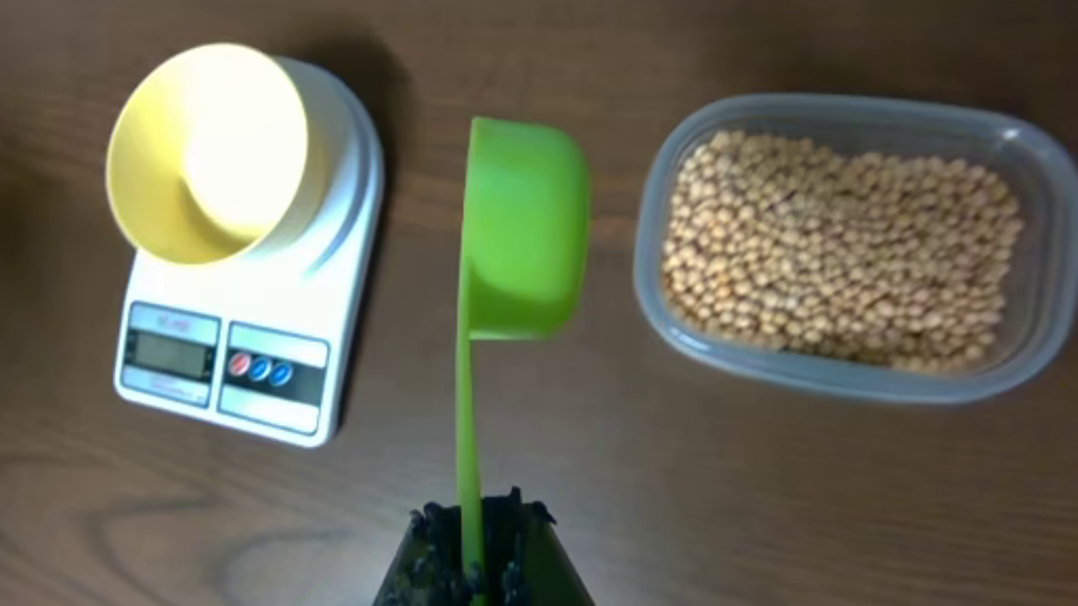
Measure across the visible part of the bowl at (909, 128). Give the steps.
True span ≈ 12.0 cm
Opposite edges: (843, 394), (876, 100)
Apparent span = √((876 − 843)² + (394 − 100)²) = 296 px
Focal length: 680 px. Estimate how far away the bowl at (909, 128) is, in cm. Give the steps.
Distance = focal length × true span / apparent span = 680 × 12.0 / 296 = 27.6 cm
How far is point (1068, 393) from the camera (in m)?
0.308
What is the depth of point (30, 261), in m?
0.479
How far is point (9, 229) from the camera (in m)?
0.488
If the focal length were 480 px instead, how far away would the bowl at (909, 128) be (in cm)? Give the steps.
Distance = focal length × true span / apparent span = 480 × 12.0 / 296 = 19.5 cm
